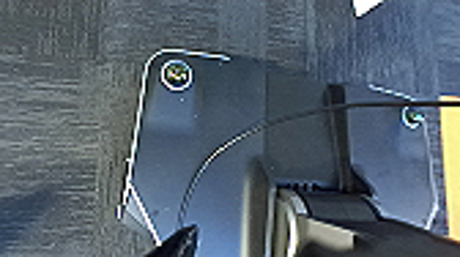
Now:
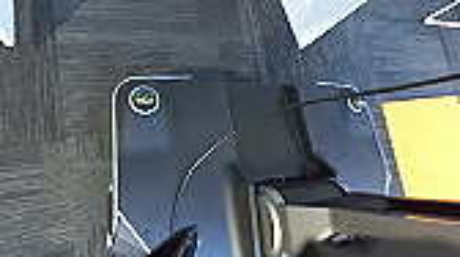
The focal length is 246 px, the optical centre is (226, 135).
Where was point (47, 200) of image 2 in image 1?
[80, 116]
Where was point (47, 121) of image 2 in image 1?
[91, 43]
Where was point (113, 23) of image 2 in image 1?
out of view
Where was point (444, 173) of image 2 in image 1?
out of view
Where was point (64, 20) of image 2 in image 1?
out of view
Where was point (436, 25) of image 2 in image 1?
out of view
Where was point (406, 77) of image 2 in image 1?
out of view
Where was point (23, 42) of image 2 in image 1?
out of view
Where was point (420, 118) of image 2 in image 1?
out of view
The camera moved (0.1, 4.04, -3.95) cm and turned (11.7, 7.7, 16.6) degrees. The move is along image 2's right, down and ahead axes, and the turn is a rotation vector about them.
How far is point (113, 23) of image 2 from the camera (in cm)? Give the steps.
In image 1: out of view, so can't triangulate
Depth by eye ≈ 81.6 cm
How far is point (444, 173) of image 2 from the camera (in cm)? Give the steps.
In image 1: out of view, so can't triangulate
Depth by eye ≈ 105.8 cm
